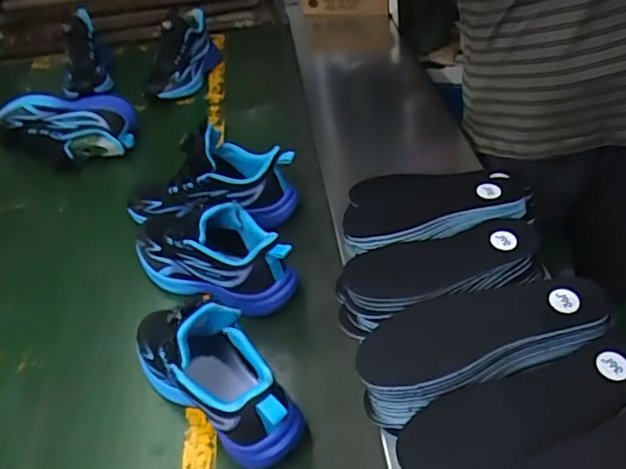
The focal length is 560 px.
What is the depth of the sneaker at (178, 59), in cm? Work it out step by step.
Opposite edges: (199, 7), (174, 100)
Actual size across the view ≈ 19.8 cm
Size in pixels = sqrt((199 - 174)^2 + (100 - 7)^2) = 96 px
Depth = focal length * actual size / size in pixels = 560 * 19.8 / 96 = 115.5 cm
